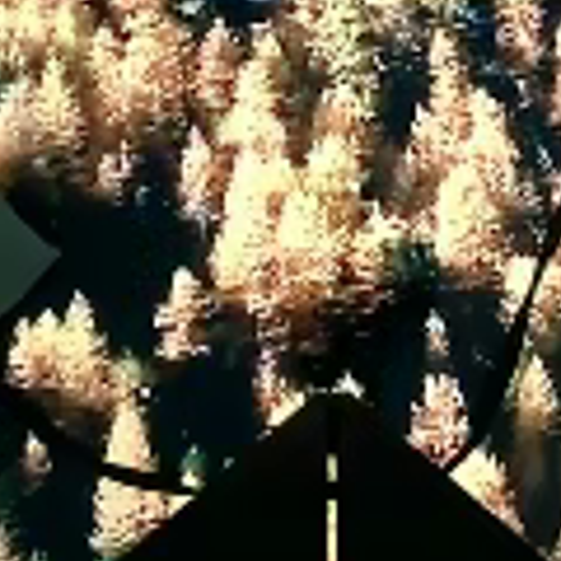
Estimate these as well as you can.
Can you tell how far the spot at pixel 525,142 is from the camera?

439 mm

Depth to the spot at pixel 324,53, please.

444 mm

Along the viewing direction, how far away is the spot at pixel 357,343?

450 mm

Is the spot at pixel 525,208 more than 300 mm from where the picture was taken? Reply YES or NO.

YES

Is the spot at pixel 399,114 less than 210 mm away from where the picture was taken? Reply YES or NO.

NO

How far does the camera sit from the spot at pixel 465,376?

447 mm

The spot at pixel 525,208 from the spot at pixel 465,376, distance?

71 mm

